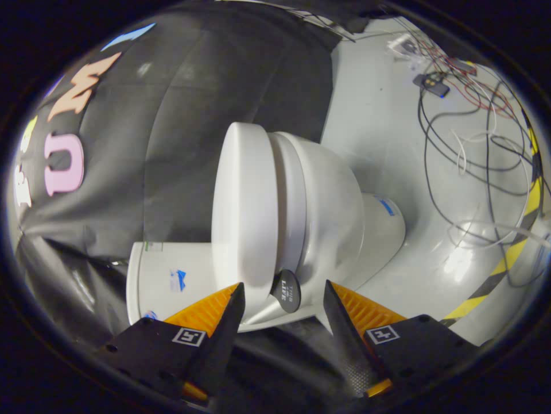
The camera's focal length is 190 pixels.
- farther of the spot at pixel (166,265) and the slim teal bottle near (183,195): slim teal bottle not found
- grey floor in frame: 1
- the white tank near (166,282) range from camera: 15.3 inches
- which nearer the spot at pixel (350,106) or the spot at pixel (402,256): the spot at pixel (402,256)
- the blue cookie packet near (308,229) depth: no blue cookie packet in view
